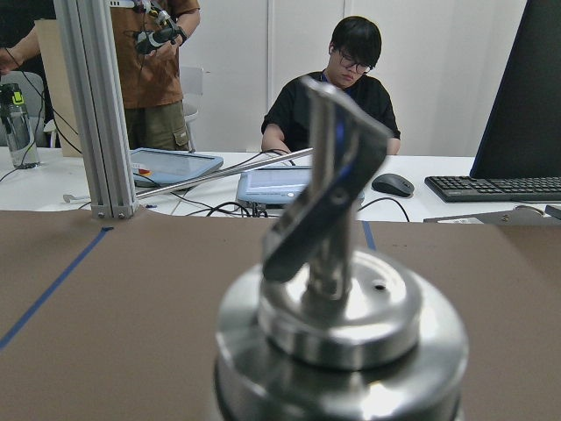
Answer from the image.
camera-to-pixel (538, 254) minus camera-to-pixel (389, 369)?
=> 40.0cm
Pixel (233, 205) is how far from the camera?
=> 93.5cm
What is the distance between pixel (10, 202) and pixel (375, 385), measured point to point?
=> 104.0cm
Of pixel (512, 230) and pixel (10, 202), which one is farther from the camera?
=> pixel (10, 202)
Which is further off, pixel (123, 389) or pixel (375, 385)?
=> pixel (123, 389)
